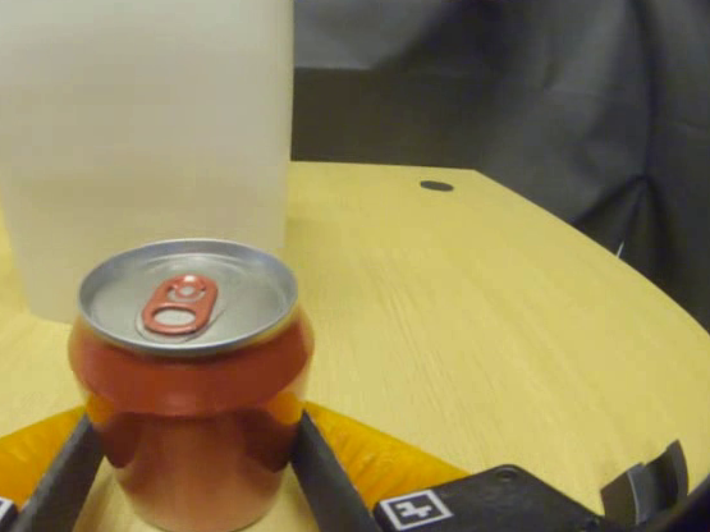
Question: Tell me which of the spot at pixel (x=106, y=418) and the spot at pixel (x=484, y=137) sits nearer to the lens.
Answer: the spot at pixel (x=106, y=418)

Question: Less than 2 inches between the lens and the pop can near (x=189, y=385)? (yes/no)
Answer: no

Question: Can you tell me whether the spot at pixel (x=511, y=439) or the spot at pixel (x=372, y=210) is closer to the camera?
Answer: the spot at pixel (x=511, y=439)

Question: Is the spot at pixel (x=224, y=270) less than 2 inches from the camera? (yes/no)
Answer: no

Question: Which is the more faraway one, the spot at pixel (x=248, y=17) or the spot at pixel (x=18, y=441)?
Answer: the spot at pixel (x=248, y=17)

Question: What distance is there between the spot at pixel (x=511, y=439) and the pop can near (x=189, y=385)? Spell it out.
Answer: seven inches

